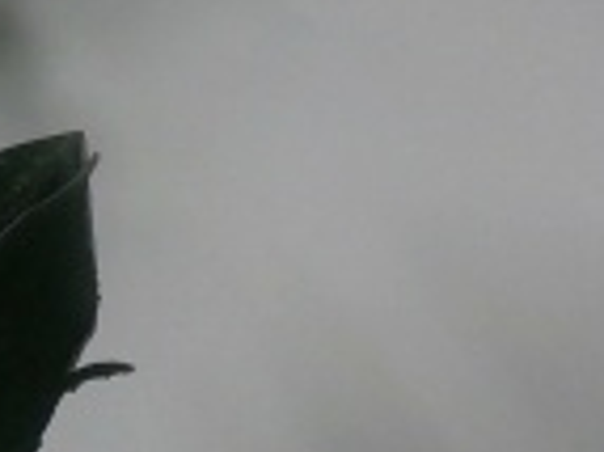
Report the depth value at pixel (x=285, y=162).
28.0 centimeters
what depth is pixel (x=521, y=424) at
21.2 centimeters
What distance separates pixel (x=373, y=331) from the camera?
23.6 centimeters
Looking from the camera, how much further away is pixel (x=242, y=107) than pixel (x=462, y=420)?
8.5 centimeters
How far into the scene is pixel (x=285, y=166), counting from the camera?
28.0 centimeters
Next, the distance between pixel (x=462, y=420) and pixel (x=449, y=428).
0.4 centimeters
